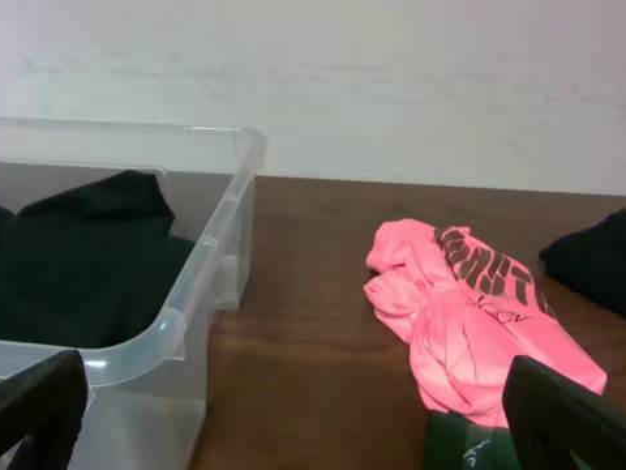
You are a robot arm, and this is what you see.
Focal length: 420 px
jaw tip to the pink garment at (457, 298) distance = 263mm.
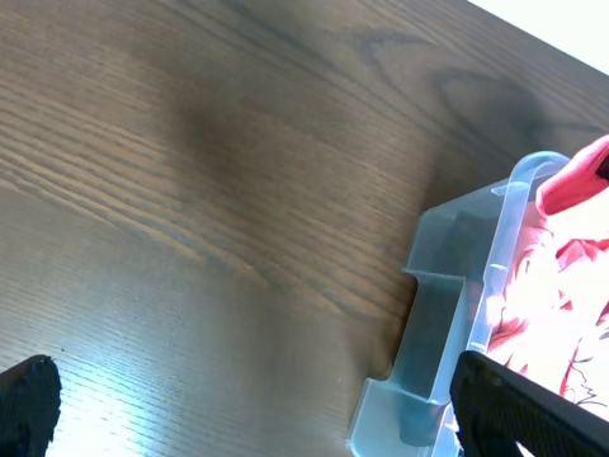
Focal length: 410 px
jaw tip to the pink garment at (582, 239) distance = 260mm.
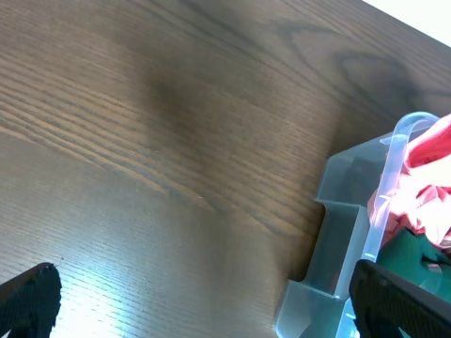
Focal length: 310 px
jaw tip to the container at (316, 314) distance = 273mm.
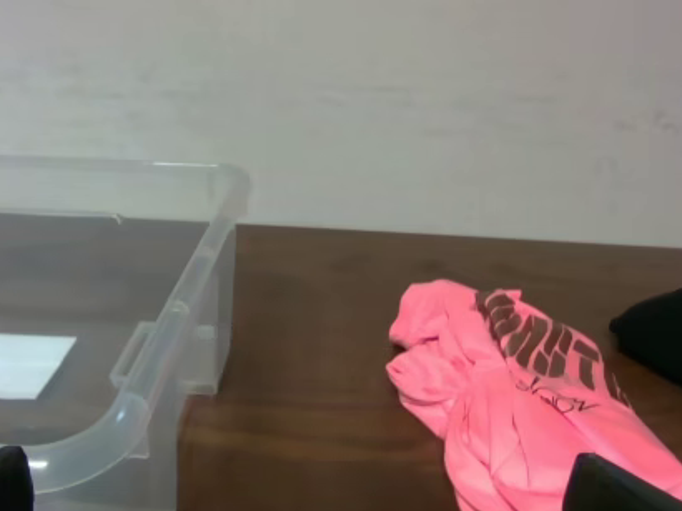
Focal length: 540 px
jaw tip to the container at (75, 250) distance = 355mm.
